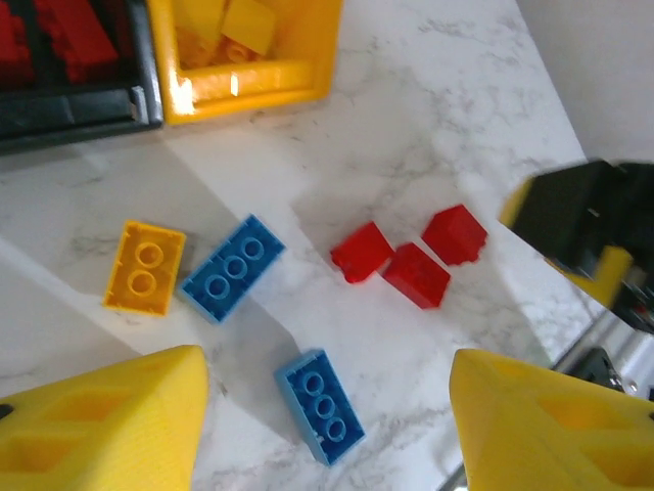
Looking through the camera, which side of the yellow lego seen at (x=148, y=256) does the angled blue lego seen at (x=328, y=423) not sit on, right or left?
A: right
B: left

B: left

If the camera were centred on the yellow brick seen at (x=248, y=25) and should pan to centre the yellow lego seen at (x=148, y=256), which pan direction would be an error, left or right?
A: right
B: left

A: right

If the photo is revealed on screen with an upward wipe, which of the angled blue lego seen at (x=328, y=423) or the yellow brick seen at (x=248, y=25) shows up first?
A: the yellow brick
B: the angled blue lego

B: the angled blue lego

